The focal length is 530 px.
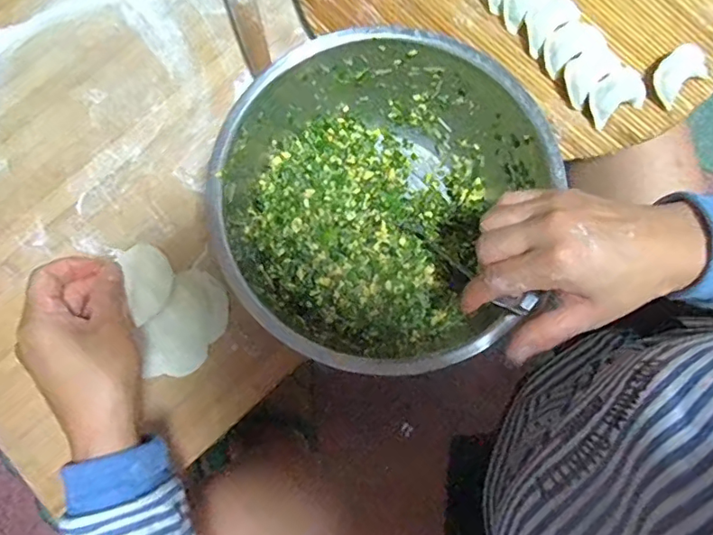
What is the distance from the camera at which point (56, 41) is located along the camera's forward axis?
485mm

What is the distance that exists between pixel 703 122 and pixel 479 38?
77.4 centimetres

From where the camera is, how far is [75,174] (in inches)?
18.37

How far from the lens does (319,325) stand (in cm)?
40.3

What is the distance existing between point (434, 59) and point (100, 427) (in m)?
0.343

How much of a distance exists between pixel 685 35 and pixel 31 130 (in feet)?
1.956

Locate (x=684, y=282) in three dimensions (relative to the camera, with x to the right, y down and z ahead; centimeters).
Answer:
(19.6, 0.9, 32.0)

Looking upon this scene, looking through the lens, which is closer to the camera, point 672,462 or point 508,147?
point 672,462

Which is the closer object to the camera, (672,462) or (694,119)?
(672,462)

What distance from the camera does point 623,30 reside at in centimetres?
48.1

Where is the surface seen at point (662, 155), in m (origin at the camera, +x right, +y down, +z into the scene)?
(0.308, -0.113, 0.537)

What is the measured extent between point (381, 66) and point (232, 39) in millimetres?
157

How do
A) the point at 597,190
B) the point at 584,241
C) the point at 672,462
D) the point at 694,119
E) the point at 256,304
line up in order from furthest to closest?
the point at 694,119, the point at 597,190, the point at 256,304, the point at 584,241, the point at 672,462

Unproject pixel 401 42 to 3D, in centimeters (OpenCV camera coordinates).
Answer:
(3.3, -16.8, 39.6)

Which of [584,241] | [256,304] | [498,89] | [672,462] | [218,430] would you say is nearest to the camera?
[672,462]

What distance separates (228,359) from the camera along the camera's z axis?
0.443 metres

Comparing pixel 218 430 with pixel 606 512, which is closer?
pixel 606 512

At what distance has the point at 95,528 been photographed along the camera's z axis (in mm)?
300

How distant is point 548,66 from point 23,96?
47.3cm

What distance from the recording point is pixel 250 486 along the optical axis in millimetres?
467

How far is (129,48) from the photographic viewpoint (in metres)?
0.485

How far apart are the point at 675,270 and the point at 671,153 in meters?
0.272

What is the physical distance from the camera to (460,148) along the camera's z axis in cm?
45.7
